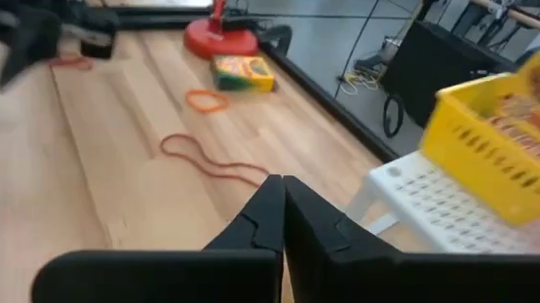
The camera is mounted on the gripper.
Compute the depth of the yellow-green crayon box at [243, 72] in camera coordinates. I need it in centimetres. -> Around 53.1 centimetres
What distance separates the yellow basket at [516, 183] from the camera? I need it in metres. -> Around 0.217 metres
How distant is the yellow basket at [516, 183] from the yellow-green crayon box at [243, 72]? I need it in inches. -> Around 15.7 inches
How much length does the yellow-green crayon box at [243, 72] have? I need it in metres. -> Around 0.103 metres
